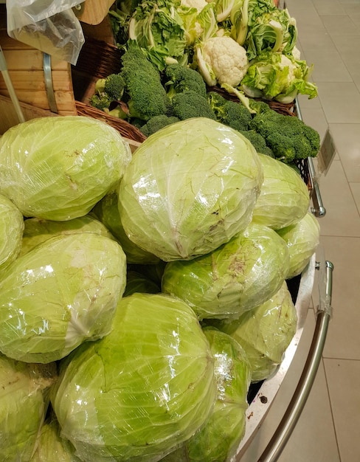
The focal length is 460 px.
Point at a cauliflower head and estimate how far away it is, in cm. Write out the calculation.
Location: (222, 60)
Endpoints: (201, 44), (243, 77)
Span in the image = √((243 − 201)² + (77 − 44)²) = 53 px
True span ≈ 14.3 cm
Depth = focal length × true span ÷ span in the image = 460 × 14.3 ÷ 53 = 124.1 cm
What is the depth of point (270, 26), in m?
1.268
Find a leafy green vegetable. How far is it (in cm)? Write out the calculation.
Location: (189, 188)
Endpoints: (130, 240), (246, 139)
Span in the image = √((246 − 130)² + (240 − 139)²) = 154 px
True span ≈ 19.6 cm
Depth = focal length × true span ÷ span in the image = 460 × 19.6 ÷ 154 = 58.5 cm
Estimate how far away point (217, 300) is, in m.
0.607
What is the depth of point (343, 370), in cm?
114.4
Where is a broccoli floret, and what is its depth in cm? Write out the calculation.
Location: (142, 85)
Endpoints: (128, 44), (153, 116)
Span in the image = √((153 − 128)² + (116 − 44)²) = 76 px
True span ≈ 17.4 cm
Depth = focal length × true span ÷ span in the image = 460 × 17.4 ÷ 76 = 105.3 cm
